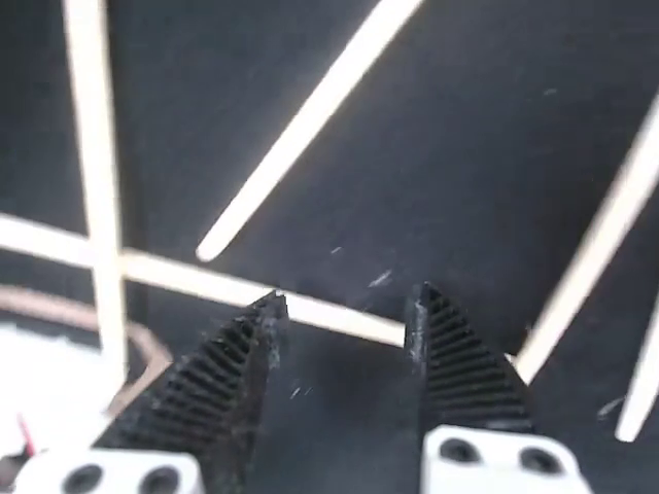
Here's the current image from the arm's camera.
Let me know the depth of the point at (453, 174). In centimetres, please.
11.9cm.
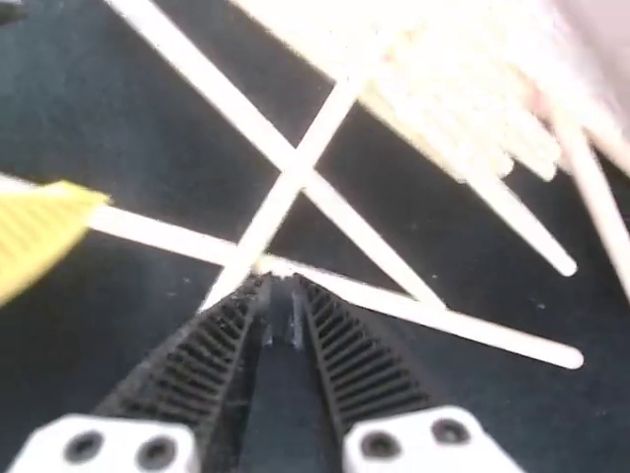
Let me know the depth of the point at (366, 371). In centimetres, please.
9.3cm.
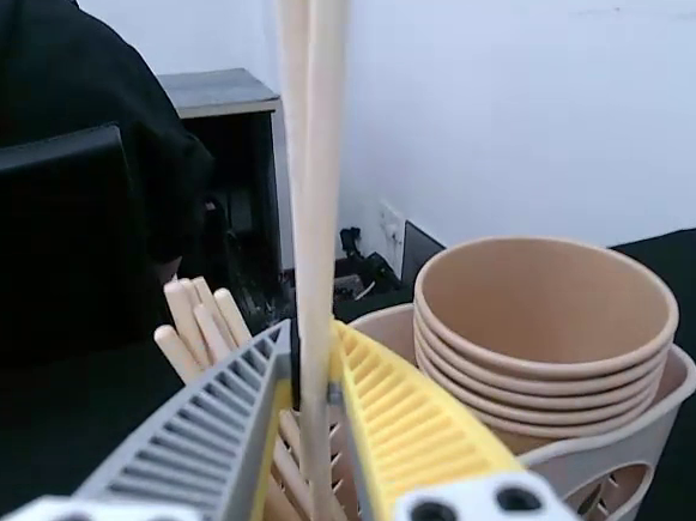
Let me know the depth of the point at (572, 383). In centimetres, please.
16.4cm.
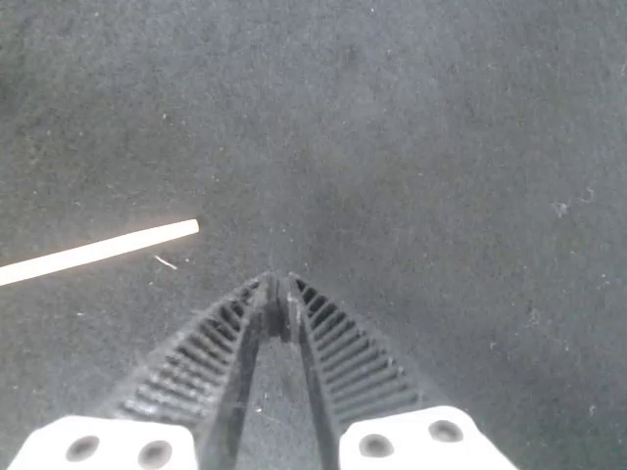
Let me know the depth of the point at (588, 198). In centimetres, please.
15.0cm.
